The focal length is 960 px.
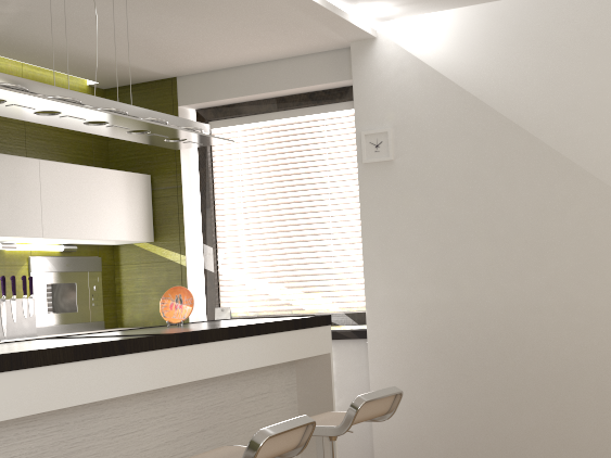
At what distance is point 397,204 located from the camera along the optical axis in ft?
17.7

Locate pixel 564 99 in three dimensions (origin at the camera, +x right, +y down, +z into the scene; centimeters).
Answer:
(134, -67, 501)

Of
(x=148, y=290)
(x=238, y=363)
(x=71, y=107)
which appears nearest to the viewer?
(x=71, y=107)

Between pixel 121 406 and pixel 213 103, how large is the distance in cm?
288

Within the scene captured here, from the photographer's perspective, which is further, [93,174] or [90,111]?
[93,174]

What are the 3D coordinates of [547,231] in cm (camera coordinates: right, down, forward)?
(126, 1, 502)

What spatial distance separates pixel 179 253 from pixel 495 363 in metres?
2.15

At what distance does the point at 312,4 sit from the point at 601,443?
8.68ft

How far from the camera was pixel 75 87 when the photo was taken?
613 cm

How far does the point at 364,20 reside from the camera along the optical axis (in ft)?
17.7

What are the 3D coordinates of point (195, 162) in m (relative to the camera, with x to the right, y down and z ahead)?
(-0.72, -0.43, 6.30)

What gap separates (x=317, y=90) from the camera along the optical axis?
5913mm

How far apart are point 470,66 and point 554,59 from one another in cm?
44

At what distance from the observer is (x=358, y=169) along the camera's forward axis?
549cm

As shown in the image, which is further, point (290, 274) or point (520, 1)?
point (290, 274)

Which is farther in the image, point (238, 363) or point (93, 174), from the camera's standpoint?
point (93, 174)

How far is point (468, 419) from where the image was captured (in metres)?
5.17

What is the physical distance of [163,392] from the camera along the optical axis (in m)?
3.92

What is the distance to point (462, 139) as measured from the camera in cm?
524

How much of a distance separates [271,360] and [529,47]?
2177 mm

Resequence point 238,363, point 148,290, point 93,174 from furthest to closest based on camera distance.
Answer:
point 148,290 → point 93,174 → point 238,363

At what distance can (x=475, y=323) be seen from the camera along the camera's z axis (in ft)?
17.0

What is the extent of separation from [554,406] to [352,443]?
4.03 feet
